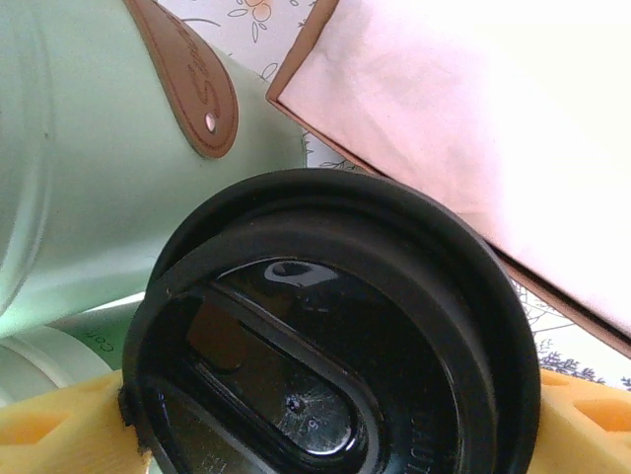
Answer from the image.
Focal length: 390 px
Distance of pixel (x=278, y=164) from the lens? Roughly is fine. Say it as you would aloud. One hundred fifty-two millimetres
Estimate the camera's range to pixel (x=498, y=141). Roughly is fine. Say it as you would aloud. One hundred twenty-eight millimetres
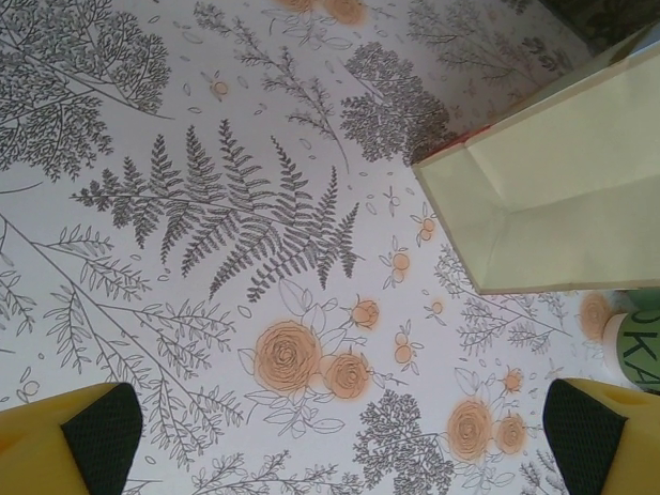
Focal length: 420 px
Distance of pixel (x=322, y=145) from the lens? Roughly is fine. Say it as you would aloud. Two hundred sixty-eight millimetres
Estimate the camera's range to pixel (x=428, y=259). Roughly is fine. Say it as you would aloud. Two hundred ninety-four millimetres
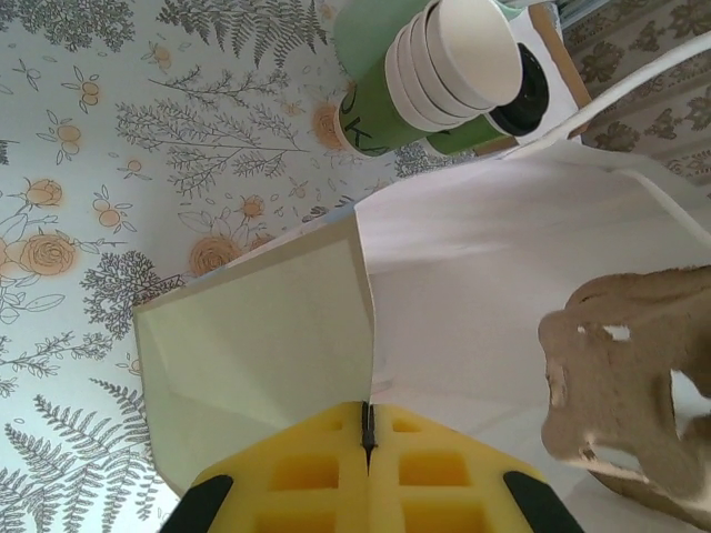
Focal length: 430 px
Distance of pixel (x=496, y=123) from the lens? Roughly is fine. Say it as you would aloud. Three hundred ninety-six millimetres
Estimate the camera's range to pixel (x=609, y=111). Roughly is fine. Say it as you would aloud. Seven hundred twenty-five millimetres
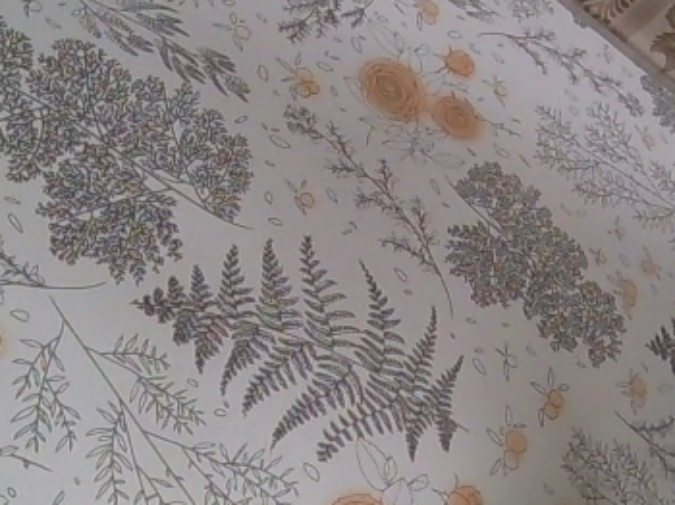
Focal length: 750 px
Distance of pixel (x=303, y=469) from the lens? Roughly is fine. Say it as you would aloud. Three hundred thirteen millimetres
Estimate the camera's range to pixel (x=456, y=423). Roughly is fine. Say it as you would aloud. Three hundred fifty-four millimetres
